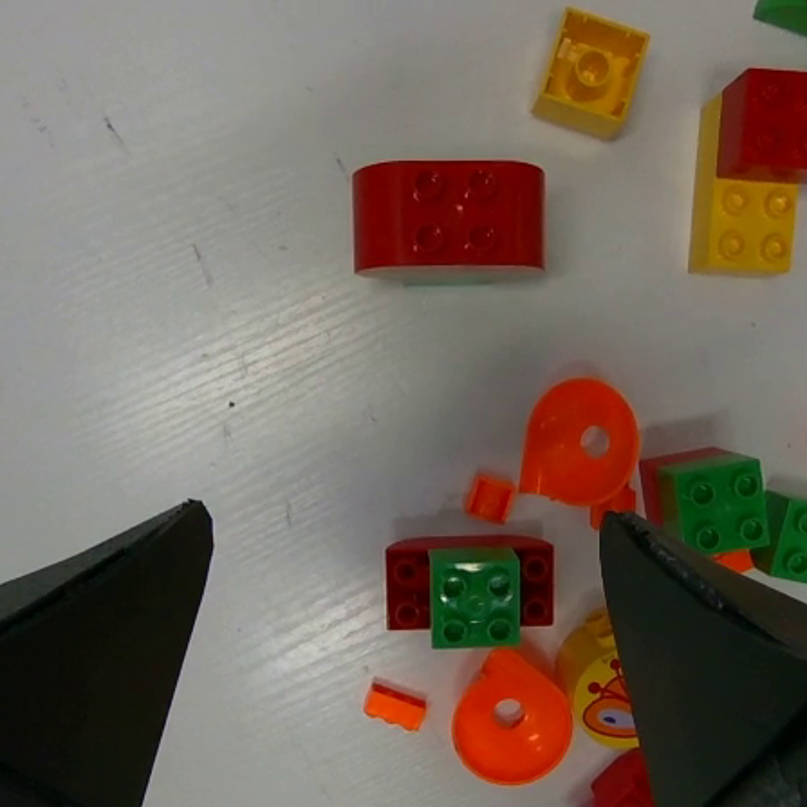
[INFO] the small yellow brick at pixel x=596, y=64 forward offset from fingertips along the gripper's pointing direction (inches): 7.3
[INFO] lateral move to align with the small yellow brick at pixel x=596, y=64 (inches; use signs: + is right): 2.5
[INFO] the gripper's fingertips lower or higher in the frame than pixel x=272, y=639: higher
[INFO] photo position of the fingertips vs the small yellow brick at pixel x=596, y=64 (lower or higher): lower
